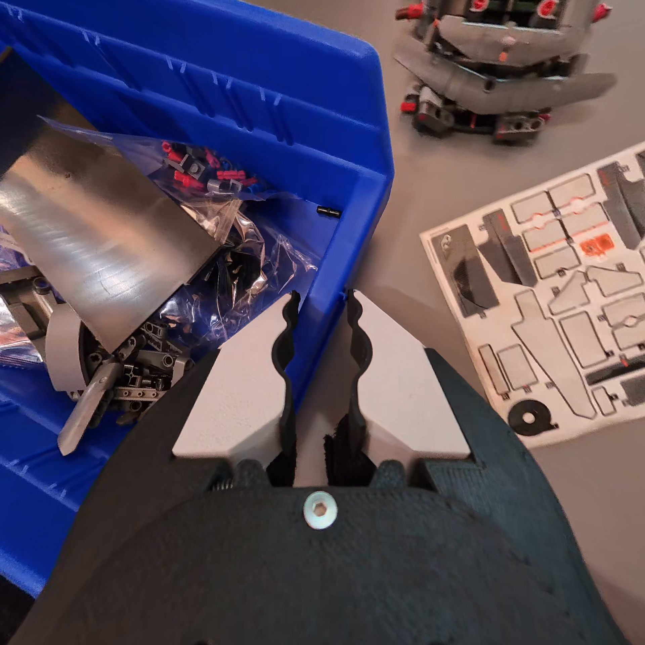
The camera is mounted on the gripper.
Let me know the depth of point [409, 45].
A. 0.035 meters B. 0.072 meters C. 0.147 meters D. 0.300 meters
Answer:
C. 0.147 meters
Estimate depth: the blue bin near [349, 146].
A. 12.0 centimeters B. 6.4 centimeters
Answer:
A. 12.0 centimeters
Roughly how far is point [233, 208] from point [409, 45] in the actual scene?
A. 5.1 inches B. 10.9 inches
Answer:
A. 5.1 inches
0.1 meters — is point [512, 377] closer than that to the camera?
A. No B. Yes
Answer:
A. No
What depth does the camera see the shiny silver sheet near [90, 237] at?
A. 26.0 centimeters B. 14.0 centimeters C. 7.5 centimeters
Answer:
B. 14.0 centimeters
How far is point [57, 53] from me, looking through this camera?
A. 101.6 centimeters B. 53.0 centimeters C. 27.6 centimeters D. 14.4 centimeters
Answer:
D. 14.4 centimeters
